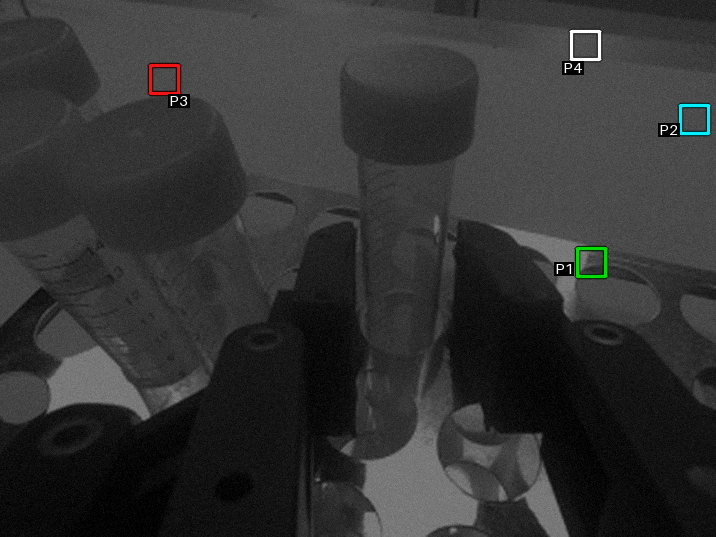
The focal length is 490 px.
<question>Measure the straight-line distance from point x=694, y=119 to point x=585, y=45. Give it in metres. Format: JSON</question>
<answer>{"value_m": 0.147}</answer>
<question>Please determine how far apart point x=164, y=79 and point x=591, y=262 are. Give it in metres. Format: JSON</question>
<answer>{"value_m": 0.320}</answer>
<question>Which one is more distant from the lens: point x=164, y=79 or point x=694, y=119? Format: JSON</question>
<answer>{"value": "point x=164, y=79"}</answer>
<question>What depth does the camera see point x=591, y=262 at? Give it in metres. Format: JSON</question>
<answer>{"value_m": 0.120}</answer>
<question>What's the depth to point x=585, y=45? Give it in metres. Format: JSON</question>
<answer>{"value_m": 0.401}</answer>
